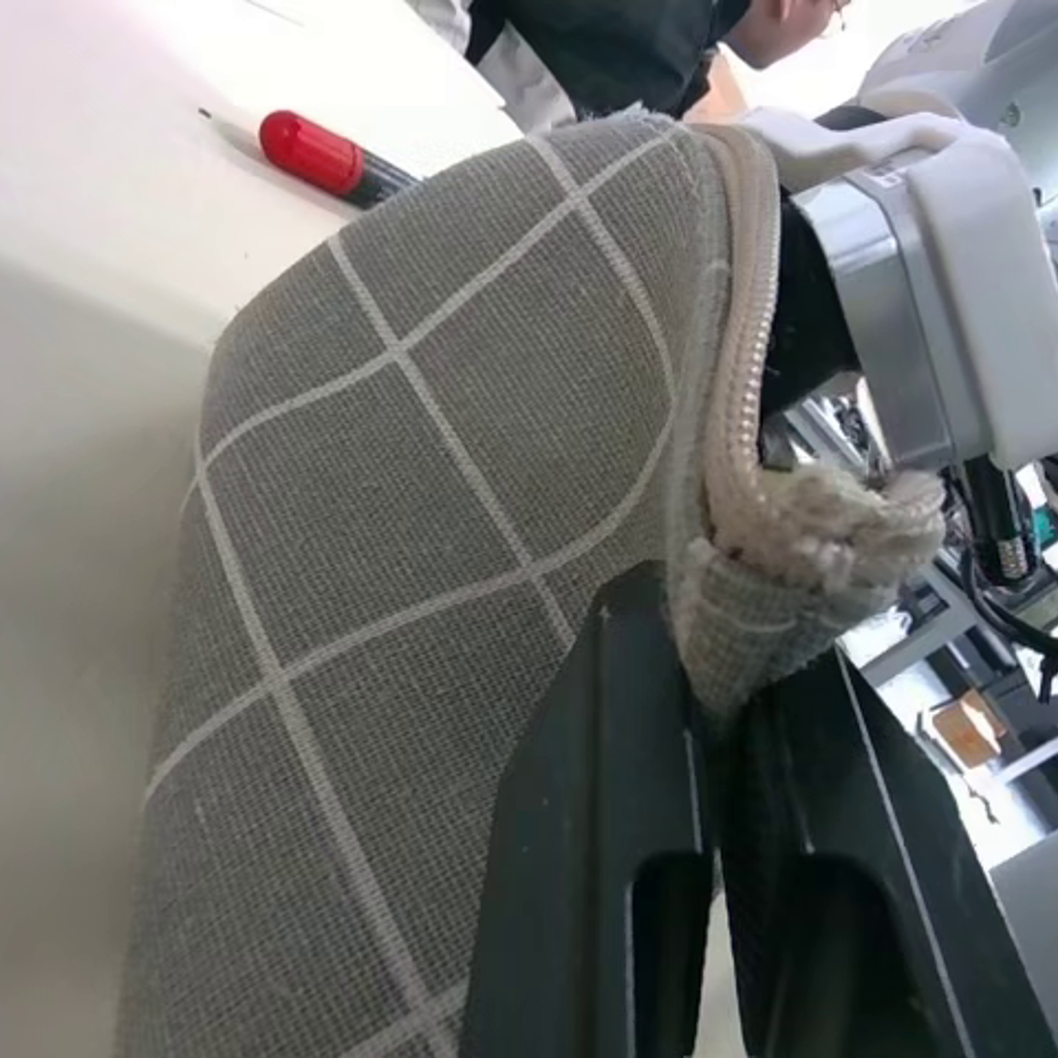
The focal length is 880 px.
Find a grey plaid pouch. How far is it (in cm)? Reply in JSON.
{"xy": [424, 508], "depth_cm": 11.8}
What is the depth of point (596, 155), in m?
0.132
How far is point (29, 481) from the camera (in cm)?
14.7
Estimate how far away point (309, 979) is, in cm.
8.8
